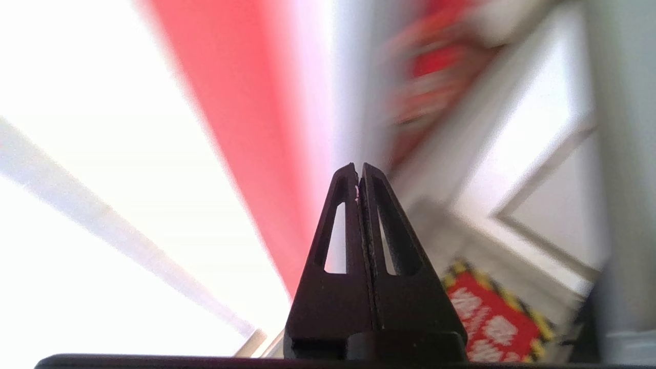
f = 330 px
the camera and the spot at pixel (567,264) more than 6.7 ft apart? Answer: No.
